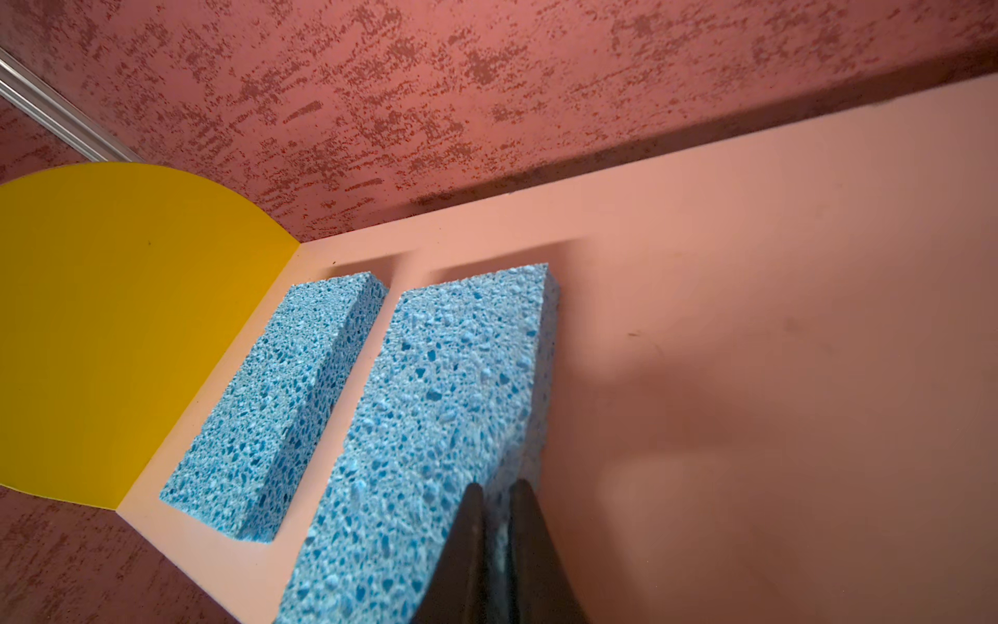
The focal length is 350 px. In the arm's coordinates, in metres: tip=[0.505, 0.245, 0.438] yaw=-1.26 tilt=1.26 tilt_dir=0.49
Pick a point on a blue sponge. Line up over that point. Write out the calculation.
Blue sponge: pixel (237, 475)
Spot straight below the gripper: (512, 517)
Error right in the image: about -0.118 m
Error up in the image: about 0.024 m
Image right, in the arm's axes = (cos(yaw), sin(yaw)) = (cos(-1.26), sin(-1.26)) = (0.306, -0.952)
Image up, in the arm's axes = (-sin(yaw), cos(yaw)) = (0.952, 0.306)
Move = error right * image right + error up * image up = -0.118 * (0.306, -0.952) + 0.024 * (0.952, 0.306) = (-0.013, 0.120) m
Goal = tip + move = (0.505, 0.245) + (-0.013, 0.120) = (0.492, 0.365) m
Length of the move = sqrt((-0.013)^2 + 0.120^2) = 0.121 m
Already lined up (within 0.02 m)? 0.121 >= 0.02, so no
